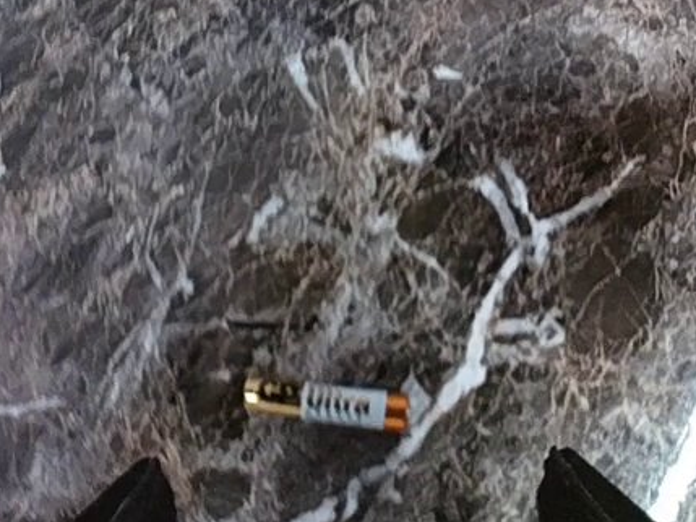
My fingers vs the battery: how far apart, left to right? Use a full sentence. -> The lateral move that lines the hand up with the battery is 0.3 inches to the left.
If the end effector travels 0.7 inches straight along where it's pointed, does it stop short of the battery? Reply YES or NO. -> YES
